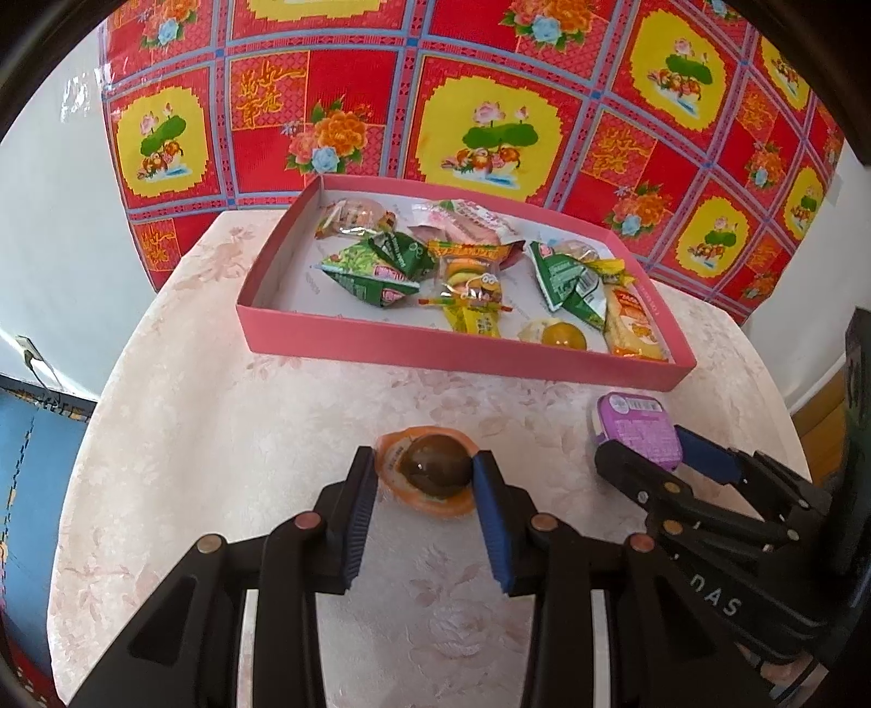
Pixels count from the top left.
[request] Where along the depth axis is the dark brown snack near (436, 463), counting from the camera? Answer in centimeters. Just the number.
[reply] 11.3
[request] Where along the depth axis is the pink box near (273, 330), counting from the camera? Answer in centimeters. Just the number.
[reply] 14.3
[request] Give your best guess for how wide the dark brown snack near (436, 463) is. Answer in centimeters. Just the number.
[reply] 2.5
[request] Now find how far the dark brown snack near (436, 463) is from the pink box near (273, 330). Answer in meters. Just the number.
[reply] 0.095
